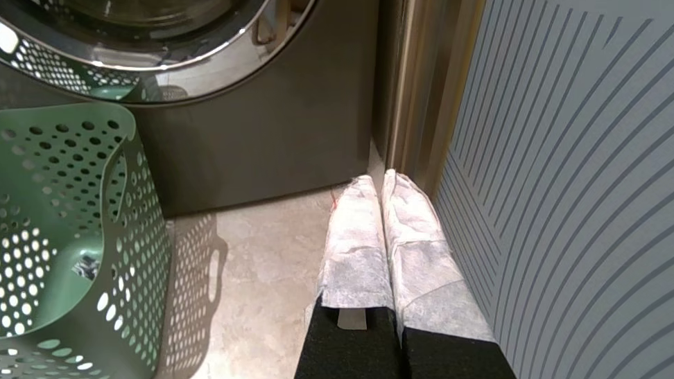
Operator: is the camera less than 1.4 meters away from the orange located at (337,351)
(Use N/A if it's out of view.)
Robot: N/A
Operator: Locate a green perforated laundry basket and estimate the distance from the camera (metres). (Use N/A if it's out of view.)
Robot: (36,183), 0.752 meters
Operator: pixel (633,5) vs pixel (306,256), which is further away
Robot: pixel (306,256)
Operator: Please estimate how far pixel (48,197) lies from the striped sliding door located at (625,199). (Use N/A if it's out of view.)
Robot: 0.853 meters
